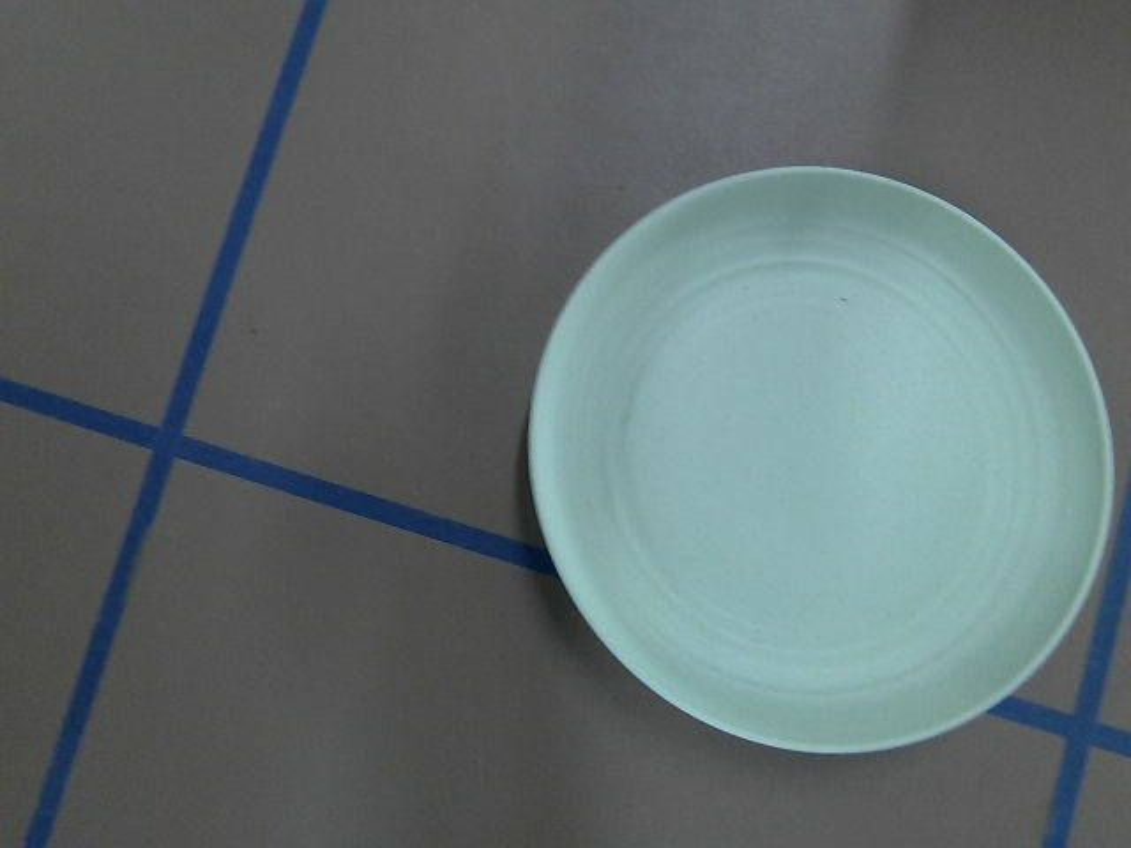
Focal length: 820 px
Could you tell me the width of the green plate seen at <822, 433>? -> About 22.9 centimetres, judging by the image.
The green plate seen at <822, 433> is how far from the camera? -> Around 33.8 centimetres.
